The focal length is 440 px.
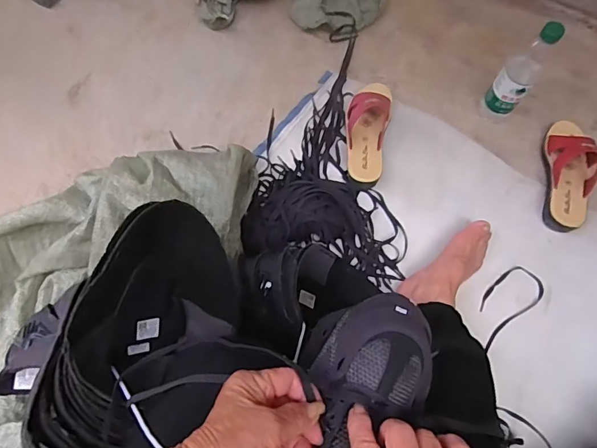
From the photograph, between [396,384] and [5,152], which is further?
[5,152]

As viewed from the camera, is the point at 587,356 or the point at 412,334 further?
the point at 587,356

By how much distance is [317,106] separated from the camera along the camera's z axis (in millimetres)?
909

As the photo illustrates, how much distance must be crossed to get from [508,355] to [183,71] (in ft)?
2.746

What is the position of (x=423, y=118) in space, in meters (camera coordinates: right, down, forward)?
(0.249, -0.210, 0.884)

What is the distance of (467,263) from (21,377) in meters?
0.682

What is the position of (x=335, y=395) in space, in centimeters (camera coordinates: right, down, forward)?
(3.1, 14.5, 37.5)

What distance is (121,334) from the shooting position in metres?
0.520

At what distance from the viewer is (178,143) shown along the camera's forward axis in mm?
884

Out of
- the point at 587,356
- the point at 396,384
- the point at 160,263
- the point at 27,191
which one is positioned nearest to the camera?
the point at 396,384

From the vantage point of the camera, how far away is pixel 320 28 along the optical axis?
965 mm

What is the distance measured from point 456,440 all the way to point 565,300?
0.570 metres

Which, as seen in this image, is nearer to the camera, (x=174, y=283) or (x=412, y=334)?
(x=412, y=334)

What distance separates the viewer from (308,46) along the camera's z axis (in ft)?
3.223

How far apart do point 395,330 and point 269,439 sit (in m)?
0.145

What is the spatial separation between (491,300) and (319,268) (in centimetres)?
31.2

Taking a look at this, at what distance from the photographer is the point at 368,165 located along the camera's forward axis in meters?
0.817

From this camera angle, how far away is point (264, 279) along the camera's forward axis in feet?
2.072

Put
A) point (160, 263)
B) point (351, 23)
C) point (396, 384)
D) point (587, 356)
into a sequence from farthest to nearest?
point (351, 23) → point (587, 356) → point (160, 263) → point (396, 384)

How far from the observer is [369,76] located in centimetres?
94.3

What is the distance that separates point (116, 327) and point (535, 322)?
0.672 meters

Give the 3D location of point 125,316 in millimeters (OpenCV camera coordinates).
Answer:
(-199, 106, 510)

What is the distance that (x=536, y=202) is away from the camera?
2.745ft
